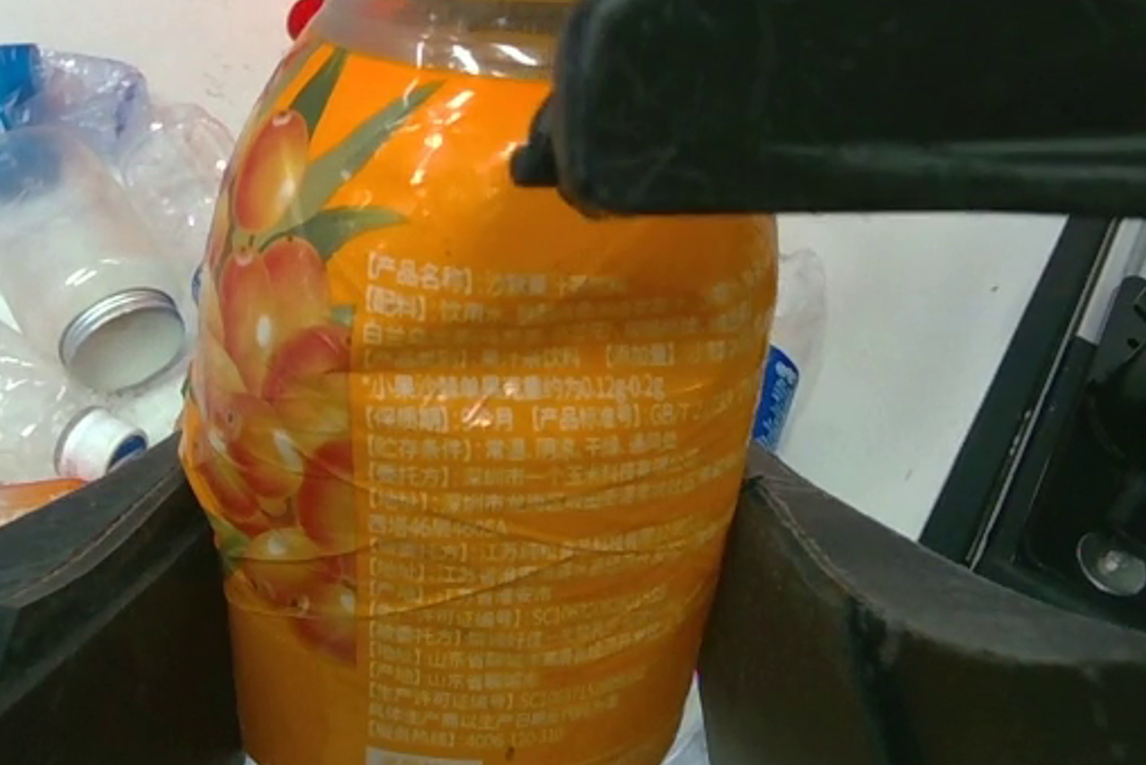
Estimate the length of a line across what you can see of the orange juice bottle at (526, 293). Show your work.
Physical size ~ 5.4 cm
Edge pixels: (209, 247), (767, 329)
Apparent size = sqrt((767 - 209)**2 + (329 - 247)**2) = 564 px
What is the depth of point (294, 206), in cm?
8.4
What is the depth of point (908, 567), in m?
0.084
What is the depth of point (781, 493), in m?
0.102
